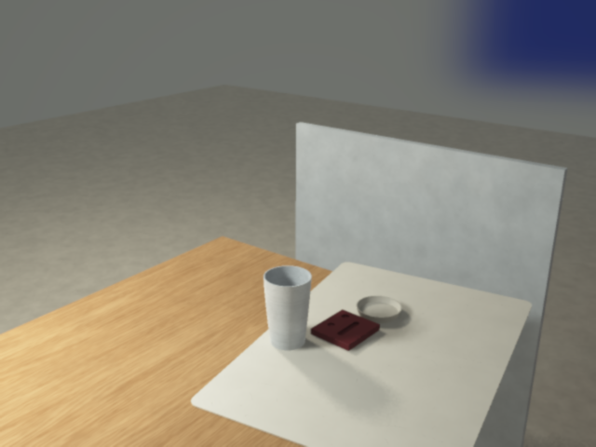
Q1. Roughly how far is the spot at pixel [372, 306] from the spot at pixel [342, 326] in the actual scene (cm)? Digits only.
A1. 11

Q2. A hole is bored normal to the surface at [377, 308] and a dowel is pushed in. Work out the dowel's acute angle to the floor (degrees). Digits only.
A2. 90

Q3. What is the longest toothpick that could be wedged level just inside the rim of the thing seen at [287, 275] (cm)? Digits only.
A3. 8

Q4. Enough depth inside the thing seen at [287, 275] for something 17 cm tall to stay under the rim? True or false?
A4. false

